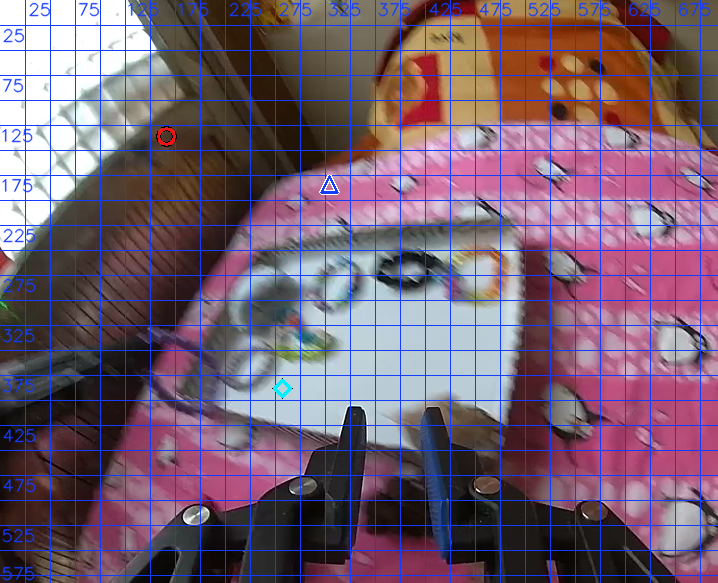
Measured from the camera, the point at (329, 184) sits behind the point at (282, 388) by 9 in.
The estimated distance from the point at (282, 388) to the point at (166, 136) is 22 in.
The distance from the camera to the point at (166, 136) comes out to 22 in.
